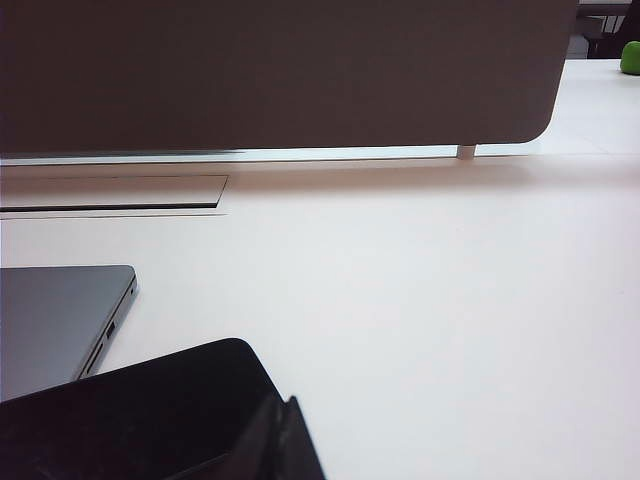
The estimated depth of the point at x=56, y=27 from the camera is 20.0 inches.
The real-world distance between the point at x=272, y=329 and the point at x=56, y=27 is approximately 17.2 inches.
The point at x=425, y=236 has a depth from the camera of 17.6 inches.
